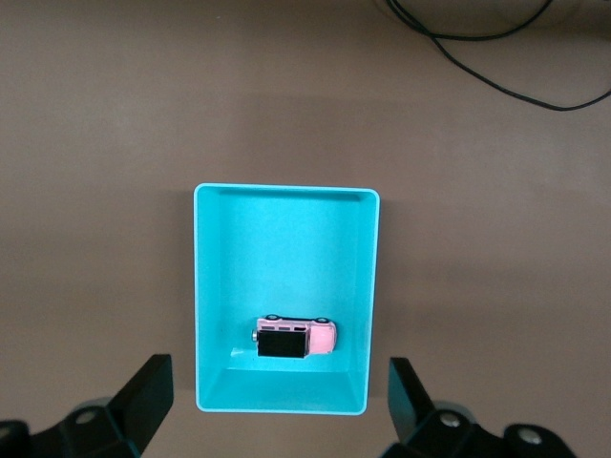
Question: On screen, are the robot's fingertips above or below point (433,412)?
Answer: Above

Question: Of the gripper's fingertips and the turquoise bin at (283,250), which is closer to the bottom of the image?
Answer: The gripper's fingertips

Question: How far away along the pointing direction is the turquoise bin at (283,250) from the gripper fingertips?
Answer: 42.5 cm

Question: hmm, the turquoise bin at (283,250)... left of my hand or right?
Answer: Left

